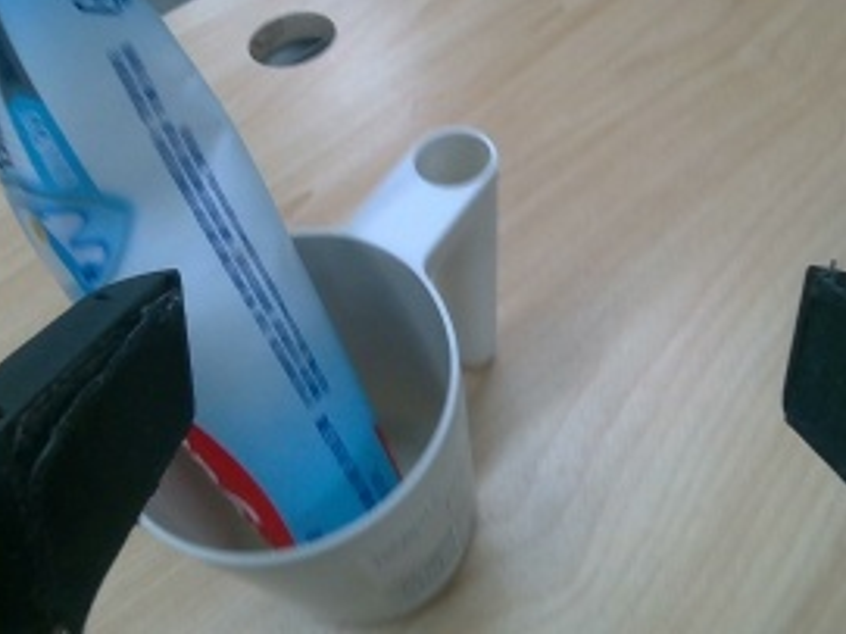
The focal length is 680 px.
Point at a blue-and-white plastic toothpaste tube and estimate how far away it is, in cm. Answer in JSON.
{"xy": [135, 192], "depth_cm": 12.5}
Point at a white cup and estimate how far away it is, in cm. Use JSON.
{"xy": [404, 267], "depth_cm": 15.3}
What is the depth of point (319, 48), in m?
0.38
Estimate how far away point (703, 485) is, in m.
0.21
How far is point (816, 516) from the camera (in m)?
0.20
